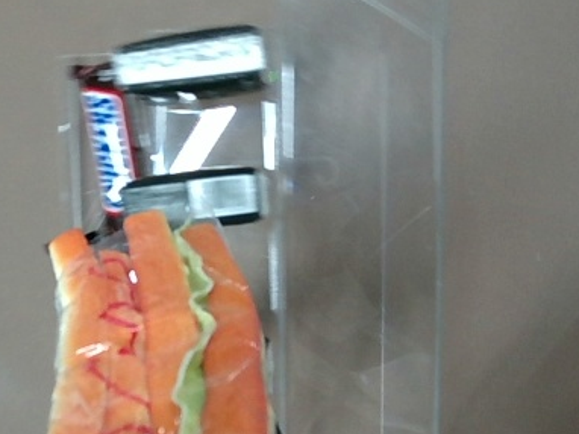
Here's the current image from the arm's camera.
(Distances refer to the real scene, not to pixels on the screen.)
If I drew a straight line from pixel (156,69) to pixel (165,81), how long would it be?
About 0.008 m.
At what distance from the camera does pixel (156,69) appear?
About 0.290 m.
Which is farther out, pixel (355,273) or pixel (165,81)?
Pixel (355,273).
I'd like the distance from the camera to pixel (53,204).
About 0.439 m.
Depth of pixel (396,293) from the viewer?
About 0.438 m.
